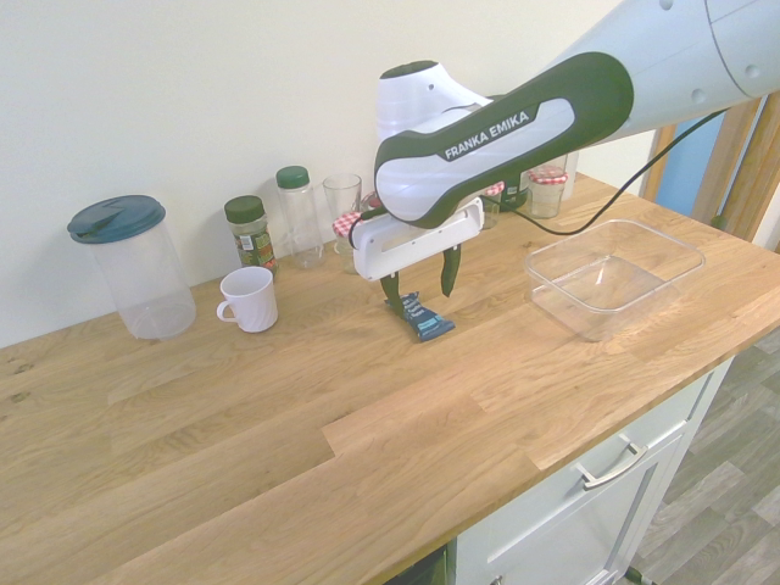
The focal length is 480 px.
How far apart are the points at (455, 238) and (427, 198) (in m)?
0.247
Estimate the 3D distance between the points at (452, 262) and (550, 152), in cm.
36.4
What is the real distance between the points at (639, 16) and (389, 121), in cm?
28.1
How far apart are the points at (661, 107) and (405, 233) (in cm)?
35.5
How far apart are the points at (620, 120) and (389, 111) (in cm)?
27.2
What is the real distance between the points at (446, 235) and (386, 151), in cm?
23.8
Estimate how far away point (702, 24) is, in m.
0.298
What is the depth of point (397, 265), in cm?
66.3
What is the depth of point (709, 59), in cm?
30.4
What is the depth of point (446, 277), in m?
0.744
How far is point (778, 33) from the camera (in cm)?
27.6
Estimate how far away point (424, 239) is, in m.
0.663
